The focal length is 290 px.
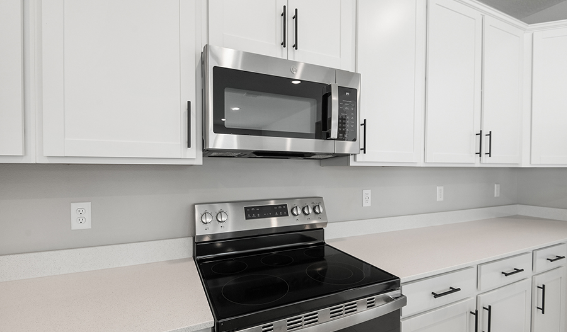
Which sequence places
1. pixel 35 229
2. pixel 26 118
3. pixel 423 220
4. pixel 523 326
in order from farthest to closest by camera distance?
1. pixel 423 220
2. pixel 523 326
3. pixel 35 229
4. pixel 26 118

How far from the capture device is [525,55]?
212 cm

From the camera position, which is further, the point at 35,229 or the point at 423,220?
the point at 423,220

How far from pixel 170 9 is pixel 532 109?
2.52 metres

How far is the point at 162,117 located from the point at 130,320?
675 millimetres

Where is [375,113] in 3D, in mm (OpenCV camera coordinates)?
(486, -279, 1513)

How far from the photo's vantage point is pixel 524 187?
2.58m

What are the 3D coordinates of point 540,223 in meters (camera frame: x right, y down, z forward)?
(2.00, 0.45, 2.23)

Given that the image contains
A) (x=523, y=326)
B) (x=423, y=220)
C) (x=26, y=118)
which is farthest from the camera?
(x=423, y=220)

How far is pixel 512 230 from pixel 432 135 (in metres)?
0.96

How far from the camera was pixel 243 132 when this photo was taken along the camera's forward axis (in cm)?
117

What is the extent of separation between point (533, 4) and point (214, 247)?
2996 millimetres

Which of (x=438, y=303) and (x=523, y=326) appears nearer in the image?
(x=438, y=303)

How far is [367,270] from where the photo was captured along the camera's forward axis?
121 cm

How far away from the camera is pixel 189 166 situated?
1400mm

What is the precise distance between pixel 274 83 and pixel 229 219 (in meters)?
0.68

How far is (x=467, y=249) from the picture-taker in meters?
1.52

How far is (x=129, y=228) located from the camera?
129 cm

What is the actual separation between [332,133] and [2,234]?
1377 millimetres

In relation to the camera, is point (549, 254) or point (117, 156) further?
point (549, 254)

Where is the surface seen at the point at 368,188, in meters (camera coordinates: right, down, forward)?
(0.55, 0.15, 1.86)

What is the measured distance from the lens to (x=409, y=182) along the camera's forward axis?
203 centimetres

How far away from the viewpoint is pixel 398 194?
6.50ft
